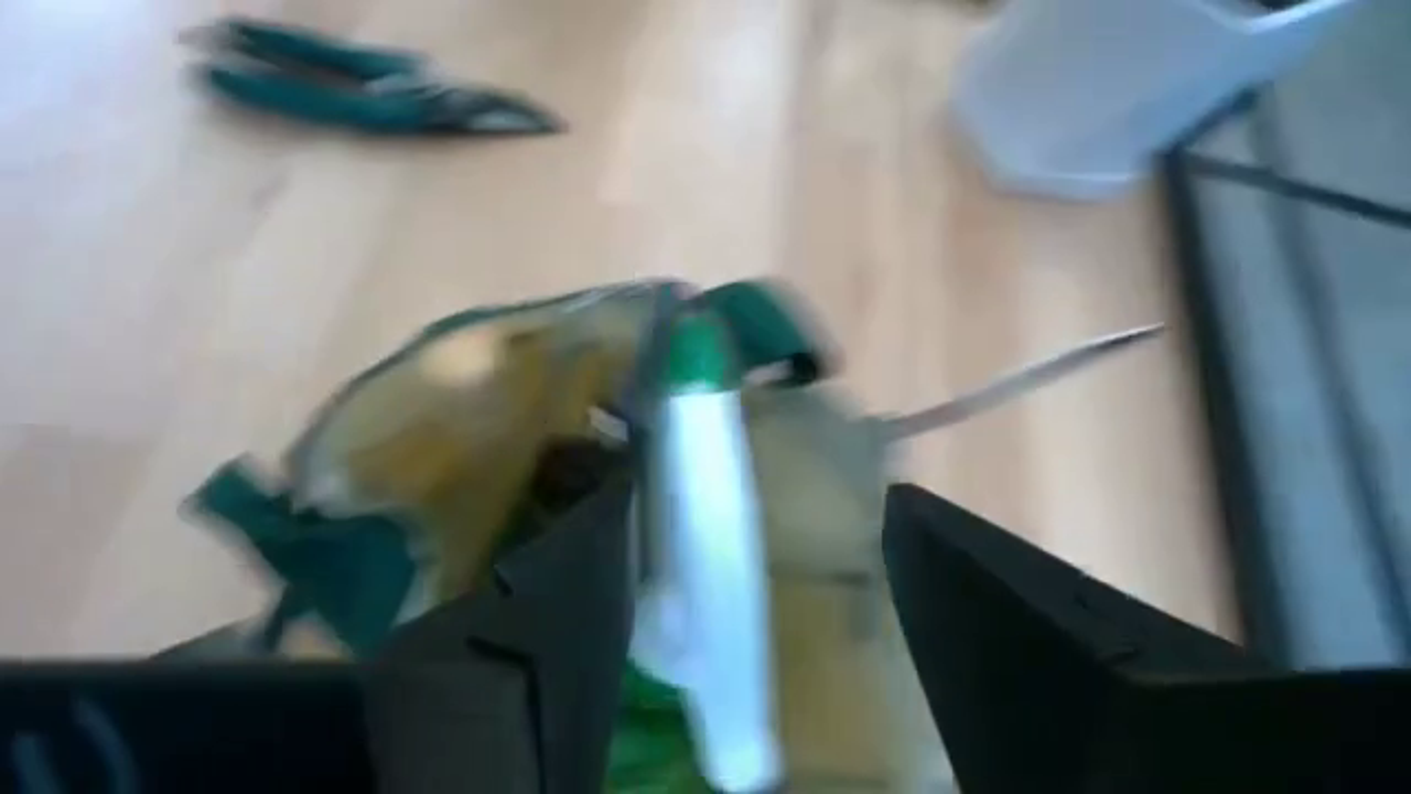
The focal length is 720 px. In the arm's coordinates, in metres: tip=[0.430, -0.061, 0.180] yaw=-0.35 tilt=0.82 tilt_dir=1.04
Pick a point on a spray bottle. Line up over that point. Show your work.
Spray bottle: at (704, 550)
Going straight down, the gripper lands at: (728, 555)
Offset right in the picture ≈ -0.004 m
Offset up in the picture ≈ 0.001 m
Picture right, in the arm's axes = (cos(yaw), sin(yaw)) = (cos(-0.35), sin(-0.35)) = (0.939, -0.343)
Picture up, in the arm's axes = (-sin(yaw), cos(yaw)) = (0.343, 0.939)
Move = offset right × picture right + offset up × picture up = -0.004 × (0.939, -0.343) + 0.001 × (0.343, 0.939) = (-0.003, 0.002) m
Target = tip + move = (0.430, -0.061) + (-0.003, 0.002) = (0.427, -0.059) m
Distance to move = √((-0.003)² + 0.002²) = 0.004 m
Lined up to begin with (within 0.02 m)? 0.004 < 0.02, so yes
